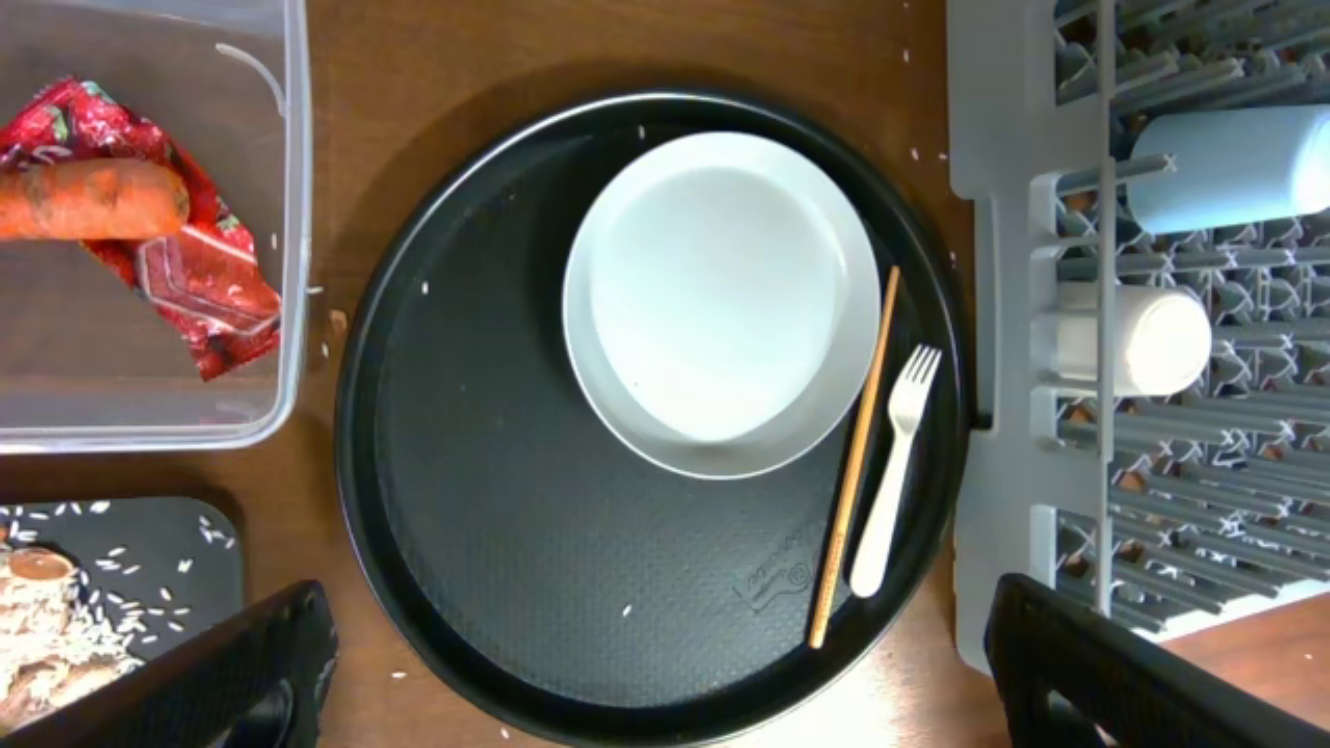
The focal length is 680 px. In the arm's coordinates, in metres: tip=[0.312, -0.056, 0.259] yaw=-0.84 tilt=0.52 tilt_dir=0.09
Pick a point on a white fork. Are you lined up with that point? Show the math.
White fork: at (911, 387)
Spot straight below the gripper: (497, 415)
Error right in the picture ≈ 0.251 m
Error up in the picture ≈ 0.012 m
Picture right, in the arm's axes = (cos(yaw), sin(yaw)) = (cos(-0.84), sin(-0.84)) = (0.667, -0.745)
Picture up, in the arm's axes = (-sin(yaw), cos(yaw)) = (0.745, 0.667)
Move = error right · picture right + error up · picture up = 0.251 · (0.667, -0.745) + 0.012 · (0.745, 0.667) = (0.176, -0.179) m
Target = tip + move = (0.312, -0.056) + (0.176, -0.179) = (0.488, -0.235) m
Length of the move = √(0.176² + (-0.179)²) = 0.251 m
Lined up (within 0.02 m)? 0.251 ≥ 0.02, so no
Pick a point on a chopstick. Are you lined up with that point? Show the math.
Chopstick: at (834, 562)
Spot straight below the gripper: (497, 415)
Error right in the picture ≈ 0.201 m
Error up in the picture ≈ -0.096 m
Picture right, in the arm's axes = (cos(yaw), sin(yaw)) = (cos(-0.84), sin(-0.84)) = (0.667, -0.745)
Picture up, in the arm's axes = (-sin(yaw), cos(yaw)) = (0.745, 0.667)
Move = error right · picture right + error up · picture up = 0.201 · (0.667, -0.745) + (-0.096) · (0.745, 0.667) = (0.063, -0.214) m
Target = tip + move = (0.312, -0.056) + (0.063, -0.214) = (0.375, -0.270) m
Length of the move = √(0.063² + (-0.214)²) = 0.223 m
Lined up (within 0.02 m)? 0.223 ≥ 0.02, so no
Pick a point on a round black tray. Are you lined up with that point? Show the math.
Round black tray: at (593, 584)
Spot straight below the gripper: (497, 415)
Error right in the picture ≈ 0.051 m
Error up in the picture ≈ -0.095 m
Picture right, in the arm's axes = (cos(yaw), sin(yaw)) = (cos(-0.84), sin(-0.84)) = (0.667, -0.745)
Picture up, in the arm's axes = (-sin(yaw), cos(yaw)) = (0.745, 0.667)
Move = error right · picture right + error up · picture up = 0.051 · (0.667, -0.745) + (-0.095) · (0.745, 0.667) = (-0.037, -0.101) m
Target = tip + move = (0.312, -0.056) + (-0.037, -0.101) = (0.275, -0.157) m
Length of the move = √((-0.037)² + (-0.101)²) = 0.108 m
Lined up (within 0.02 m)? 0.108 ≥ 0.02, so no
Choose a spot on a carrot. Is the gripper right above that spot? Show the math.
Carrot: at (104, 198)
Spot straight below the gripper: (497, 415)
Error right in the picture ≈ -0.154 m
Error up in the picture ≈ 0.093 m
Picture right, in the arm's axes = (cos(yaw), sin(yaw)) = (cos(-0.84), sin(-0.84)) = (0.667, -0.745)
Picture up, in the arm's axes = (-sin(yaw), cos(yaw)) = (0.745, 0.667)
Move = error right · picture right + error up · picture up = -0.154 · (0.667, -0.745) + 0.093 · (0.745, 0.667) = (-0.033, 0.177) m
Target = tip + move = (0.312, -0.056) + (-0.033, 0.177) = (0.279, 0.121) m
Length of the move = √((-0.033)² + 0.177²) = 0.180 m
Lined up (within 0.02 m)? 0.180 ≥ 0.02, so no
